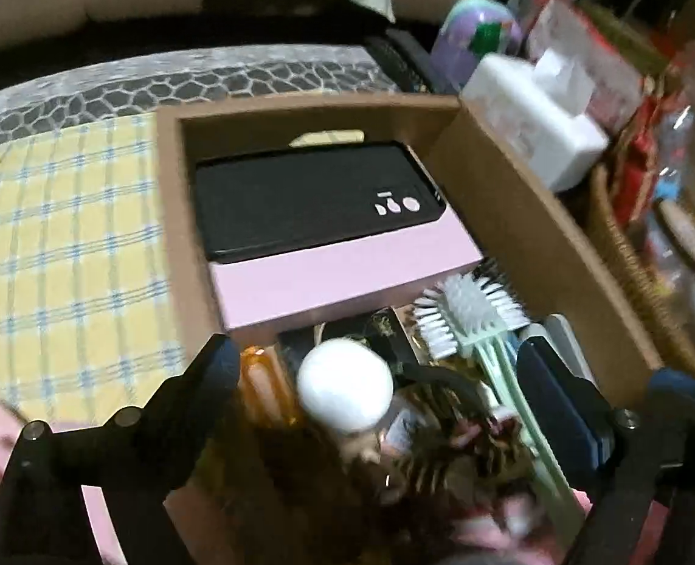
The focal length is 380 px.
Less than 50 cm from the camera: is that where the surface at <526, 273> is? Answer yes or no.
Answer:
Yes.
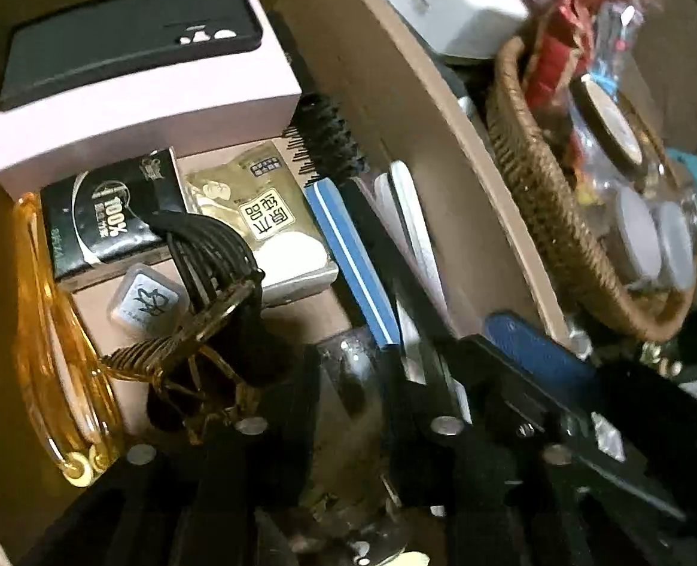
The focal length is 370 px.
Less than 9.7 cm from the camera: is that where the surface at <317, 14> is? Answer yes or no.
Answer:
No.
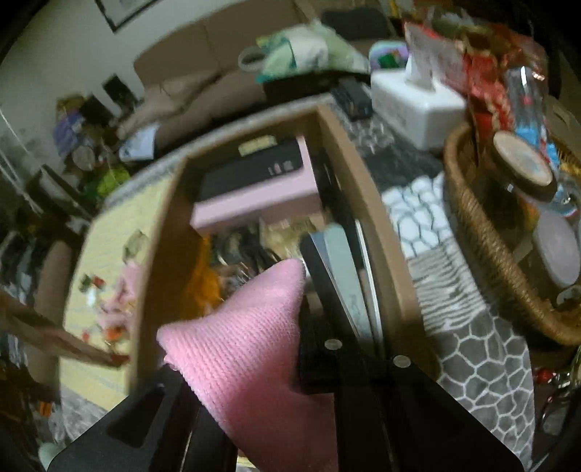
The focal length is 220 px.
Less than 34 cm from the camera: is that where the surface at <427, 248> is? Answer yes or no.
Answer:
Yes.
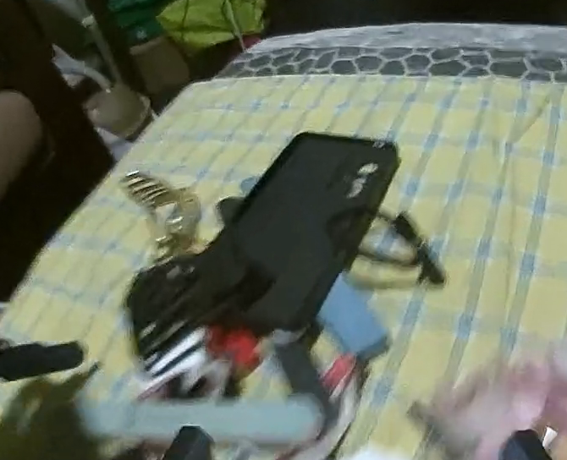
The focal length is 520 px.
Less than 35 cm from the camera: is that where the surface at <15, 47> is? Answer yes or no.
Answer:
No.
